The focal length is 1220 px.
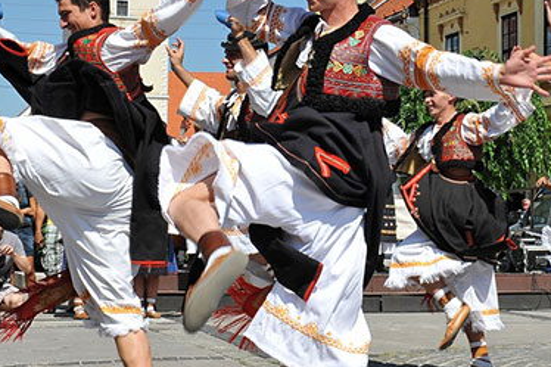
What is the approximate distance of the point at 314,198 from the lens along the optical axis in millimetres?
4618

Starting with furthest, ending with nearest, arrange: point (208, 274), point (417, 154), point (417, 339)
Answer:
point (417, 339) > point (417, 154) > point (208, 274)

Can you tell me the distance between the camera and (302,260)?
4600mm

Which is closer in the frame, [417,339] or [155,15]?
[155,15]

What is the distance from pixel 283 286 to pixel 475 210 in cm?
373

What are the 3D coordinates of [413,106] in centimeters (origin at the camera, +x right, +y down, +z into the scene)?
(372, -206, 3287)

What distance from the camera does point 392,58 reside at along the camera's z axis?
4686mm

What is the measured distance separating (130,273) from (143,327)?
0.84 feet

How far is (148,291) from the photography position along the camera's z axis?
236 inches

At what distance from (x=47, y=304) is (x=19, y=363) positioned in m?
2.90

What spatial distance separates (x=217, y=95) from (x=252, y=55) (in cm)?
146

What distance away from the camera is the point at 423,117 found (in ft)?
106

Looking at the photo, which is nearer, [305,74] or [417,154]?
[305,74]

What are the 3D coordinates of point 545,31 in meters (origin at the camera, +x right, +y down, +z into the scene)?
(7.88, -4.41, 35.05)

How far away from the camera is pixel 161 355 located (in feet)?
29.3

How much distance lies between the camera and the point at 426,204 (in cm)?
824

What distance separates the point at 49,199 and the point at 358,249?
4.80ft

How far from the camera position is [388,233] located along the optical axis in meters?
19.7

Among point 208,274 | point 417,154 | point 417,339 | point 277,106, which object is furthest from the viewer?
point 417,339

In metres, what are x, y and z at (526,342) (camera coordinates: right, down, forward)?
(2.17, 1.37, 10.56)

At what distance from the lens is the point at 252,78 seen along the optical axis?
699 centimetres

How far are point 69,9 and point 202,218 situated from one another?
1.75 meters

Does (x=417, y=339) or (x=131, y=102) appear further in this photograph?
(x=417, y=339)
